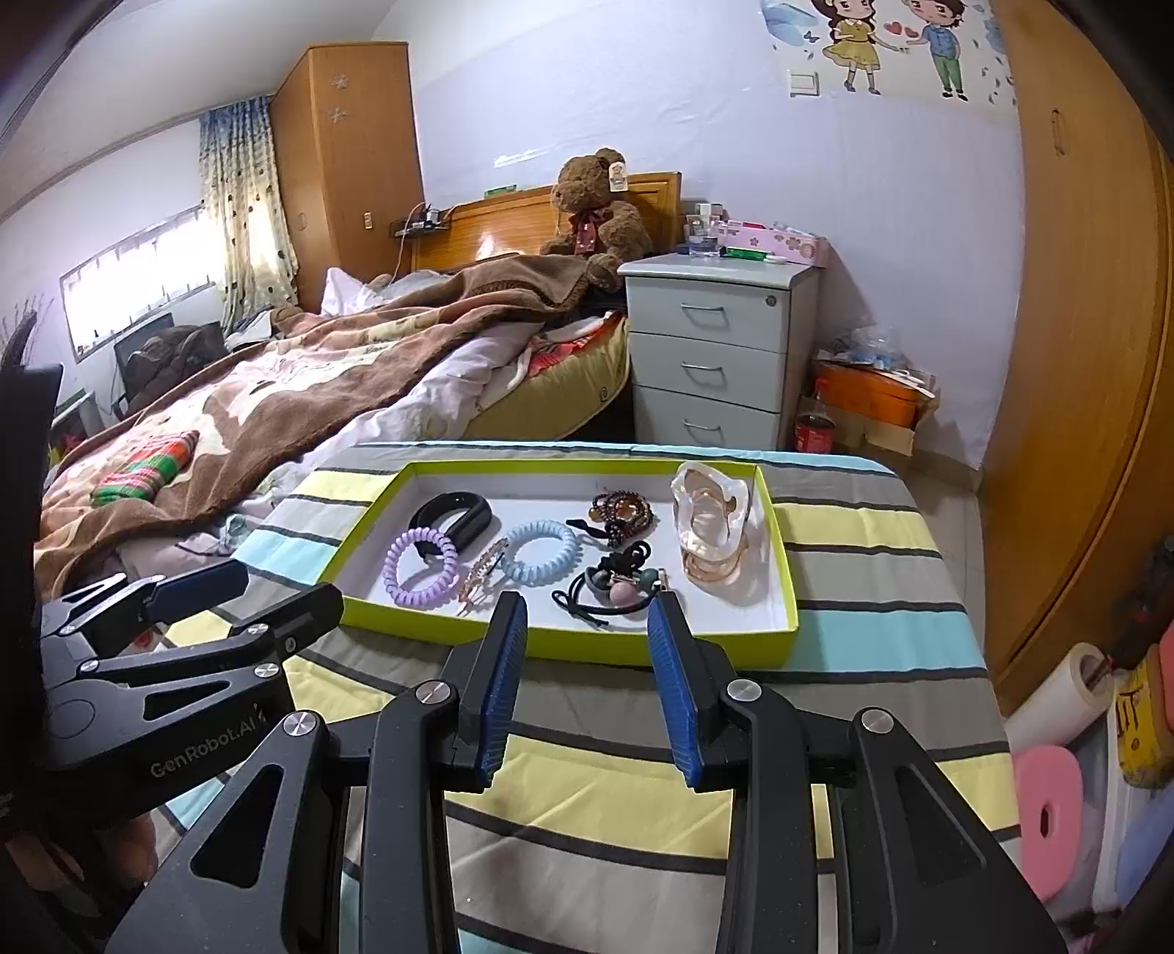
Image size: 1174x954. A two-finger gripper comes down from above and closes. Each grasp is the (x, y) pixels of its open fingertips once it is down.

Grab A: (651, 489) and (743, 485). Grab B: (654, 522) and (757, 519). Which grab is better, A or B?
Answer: B

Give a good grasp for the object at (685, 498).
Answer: [[668, 493], [745, 572]]

